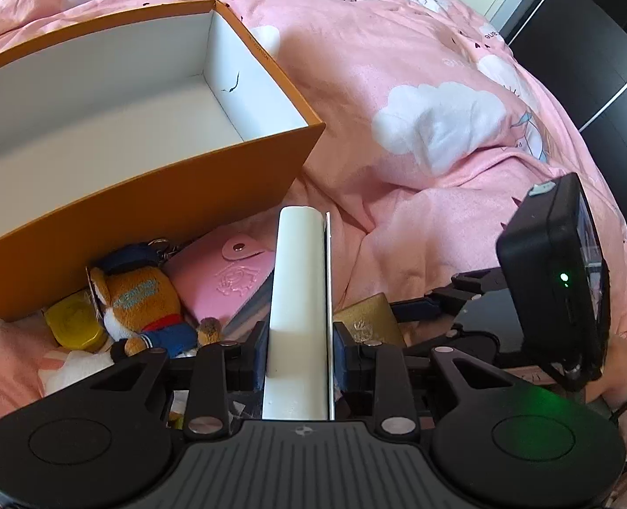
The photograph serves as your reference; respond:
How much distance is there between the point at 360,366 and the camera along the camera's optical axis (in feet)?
0.321

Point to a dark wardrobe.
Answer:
[588,45]

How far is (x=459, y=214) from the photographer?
272mm

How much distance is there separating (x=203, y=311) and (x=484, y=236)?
231mm

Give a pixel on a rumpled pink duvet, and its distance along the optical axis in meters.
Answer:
(412,67), 0.317 meters

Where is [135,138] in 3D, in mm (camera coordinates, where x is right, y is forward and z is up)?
(-189, 299, 124)

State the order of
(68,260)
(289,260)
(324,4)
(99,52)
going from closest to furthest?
1. (289,260)
2. (68,260)
3. (99,52)
4. (324,4)

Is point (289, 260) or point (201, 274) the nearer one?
point (289, 260)

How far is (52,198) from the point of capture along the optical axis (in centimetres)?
24.0

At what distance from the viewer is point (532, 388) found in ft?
0.208

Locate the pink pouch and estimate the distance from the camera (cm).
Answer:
[231,283], 23.0 cm

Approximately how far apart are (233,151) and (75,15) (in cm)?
51.7

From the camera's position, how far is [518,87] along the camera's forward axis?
0.456m

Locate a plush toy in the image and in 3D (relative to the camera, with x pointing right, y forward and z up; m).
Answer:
(139, 305), at (-0.119, 0.201, -0.035)

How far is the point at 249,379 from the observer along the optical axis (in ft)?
0.316

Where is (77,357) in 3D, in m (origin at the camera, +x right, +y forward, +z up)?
(-0.170, 0.184, -0.076)

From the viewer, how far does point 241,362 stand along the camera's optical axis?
0.324ft

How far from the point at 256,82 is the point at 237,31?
6.7 centimetres

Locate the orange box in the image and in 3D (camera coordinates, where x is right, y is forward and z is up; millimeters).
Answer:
(148, 195), at (-104, 186, 37)

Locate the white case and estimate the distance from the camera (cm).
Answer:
[300,291], 14.6 cm

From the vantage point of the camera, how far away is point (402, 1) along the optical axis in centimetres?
60.8

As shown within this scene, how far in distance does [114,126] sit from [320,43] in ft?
0.855

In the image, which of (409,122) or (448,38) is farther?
(448,38)
